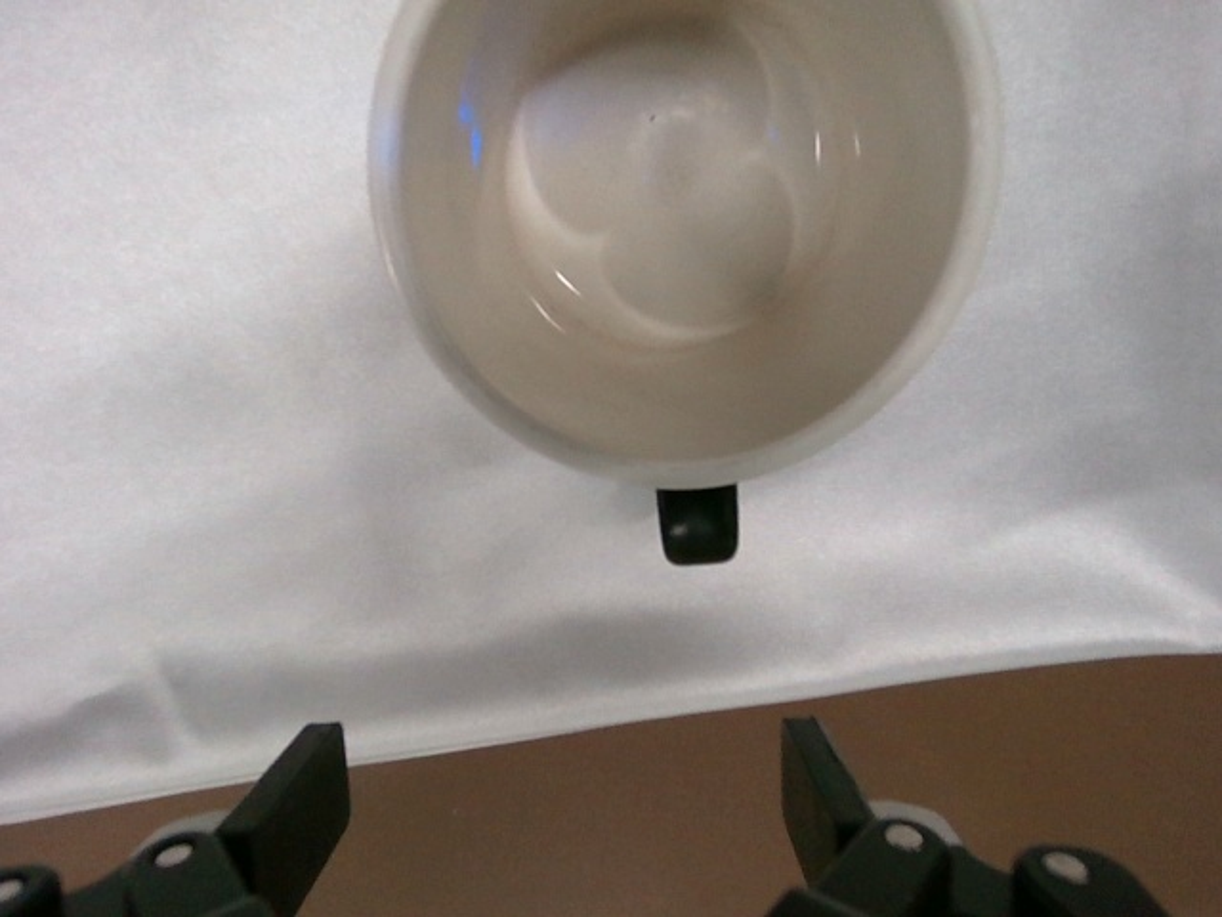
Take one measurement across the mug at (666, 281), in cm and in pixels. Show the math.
Physical size ≈ 14.4 cm
Opposite edges: (396, 281), (972, 281)
Size in pixels = 972 - 396 = 576 px
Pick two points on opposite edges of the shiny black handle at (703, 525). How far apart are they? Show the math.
Physical size ≈ 1.6 cm
Opposite edges: (661, 529), (737, 523)
Size in pixels = sqrt((737 - 661)^2 + (529 - 523)^2) = 76 px
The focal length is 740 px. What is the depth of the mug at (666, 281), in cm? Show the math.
Distance from the camera = focal length * physical size / size in pixels = 740 * 14.4 / 576 = 18.5 cm
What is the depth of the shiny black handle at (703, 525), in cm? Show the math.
Distance from the camera = focal length * physical size / size in pixels = 740 * 1.6 / 76 = 15.6 cm
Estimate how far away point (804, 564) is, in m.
0.221
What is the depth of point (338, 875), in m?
0.291
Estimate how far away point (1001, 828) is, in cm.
25.8
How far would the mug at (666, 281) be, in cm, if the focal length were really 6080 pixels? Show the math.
Distance from the camera = focal length * physical size / size in pixels = 6080 * 14.4 / 576 = 152.0 cm
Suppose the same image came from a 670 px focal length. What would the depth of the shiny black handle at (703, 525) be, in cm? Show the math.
Distance from the camera = focal length * physical size / size in pixels = 670 * 1.6 / 76 = 14.1 cm
